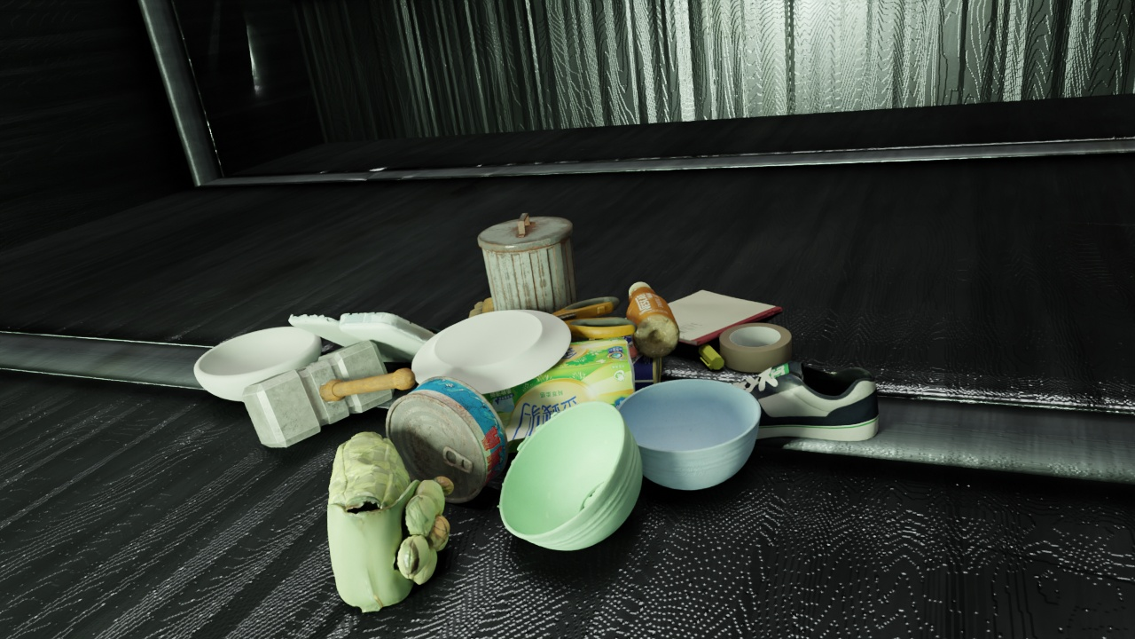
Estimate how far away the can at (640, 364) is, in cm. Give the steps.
Edges: (592, 340), (660, 380)
Actual size ≈ 10.2 cm
Apparent size = √((660 - 592)² + (380 - 340)²) = 79 px
Focal length ≈ 810 px
Distance from the camera = focal length × actual size / apparent size = 810 × 10.2 / 79 = 104.6 cm
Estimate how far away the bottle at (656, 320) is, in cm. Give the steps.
Edges: (638, 281), (662, 357)
Actual size ≈ 10.4 cm
Apparent size = √((662 - 638)² + (357 - 281)²) = 80 px
Distance from the camera = focal length × actual size / apparent size = 810 × 10.4 / 80 = 105.3 cm
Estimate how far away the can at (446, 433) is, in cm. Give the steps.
Edges: (414, 388), (481, 490)
Actual size ≈ 13.0 cm
Apparent size = √((481 - 414)² + (490 - 388)²) = 122 px
Distance from the camera = focal length × actual size / apparent size = 810 × 13.0 / 122 = 86.3 cm
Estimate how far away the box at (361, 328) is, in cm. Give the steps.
Edges: (290, 316), (414, 356)
Actual size ≈ 18.0 cm
Apparent size = √((414 - 290)² + (356 - 316)²) = 130 px
Distance from the camera = focal length × actual size / apparent size = 810 × 18.0 / 130 = 112.2 cm
